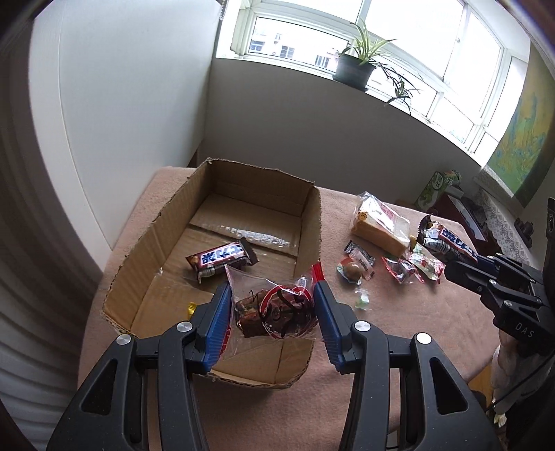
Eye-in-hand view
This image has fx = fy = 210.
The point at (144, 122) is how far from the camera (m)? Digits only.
0.261
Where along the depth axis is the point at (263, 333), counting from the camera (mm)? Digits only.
101
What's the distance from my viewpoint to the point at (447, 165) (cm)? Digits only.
81.0
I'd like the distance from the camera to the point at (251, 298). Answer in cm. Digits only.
10.7
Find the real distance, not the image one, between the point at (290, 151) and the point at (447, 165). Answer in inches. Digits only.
33.8
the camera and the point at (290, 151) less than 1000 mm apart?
Yes
